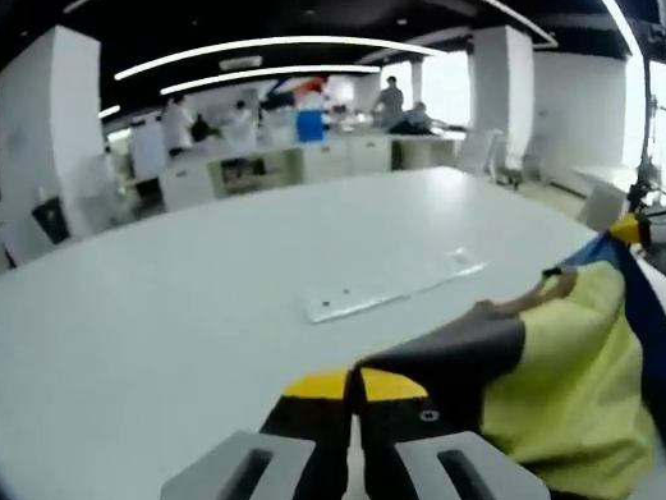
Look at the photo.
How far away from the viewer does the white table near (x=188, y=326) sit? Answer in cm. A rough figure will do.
31 centimeters
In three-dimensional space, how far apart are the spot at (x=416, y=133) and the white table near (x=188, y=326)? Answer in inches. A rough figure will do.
110 inches
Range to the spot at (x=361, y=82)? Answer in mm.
5399 millimeters
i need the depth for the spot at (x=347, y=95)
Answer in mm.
5417 millimeters
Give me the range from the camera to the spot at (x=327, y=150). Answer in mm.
2132 millimeters
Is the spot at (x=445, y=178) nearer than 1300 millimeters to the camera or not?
yes
